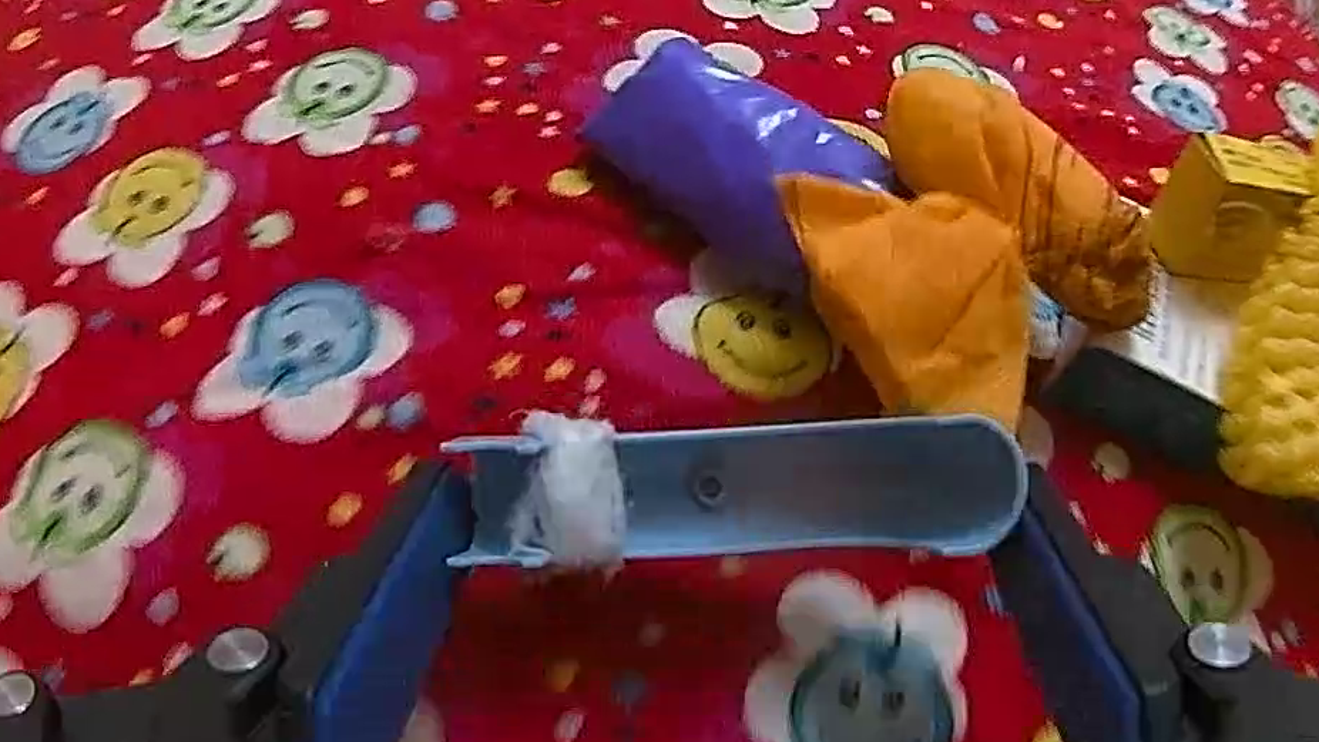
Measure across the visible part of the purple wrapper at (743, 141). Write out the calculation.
Physical size: about 3.3 cm
Edges: (681, 219), (783, 93)
Apparent size = sqrt((783 - 681)^2 + (219 - 93)^2) = 162 px
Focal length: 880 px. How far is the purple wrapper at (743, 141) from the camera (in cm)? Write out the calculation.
Depth = focal length * physical size / apparent size = 880 * 3.3 / 162 = 17.9 cm
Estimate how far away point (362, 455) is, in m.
0.14
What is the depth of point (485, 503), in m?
0.11
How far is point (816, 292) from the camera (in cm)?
14.8
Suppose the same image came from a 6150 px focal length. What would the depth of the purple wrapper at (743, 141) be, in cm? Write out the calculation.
Depth = focal length * physical size / apparent size = 6150 * 3.3 / 162 = 125.3 cm
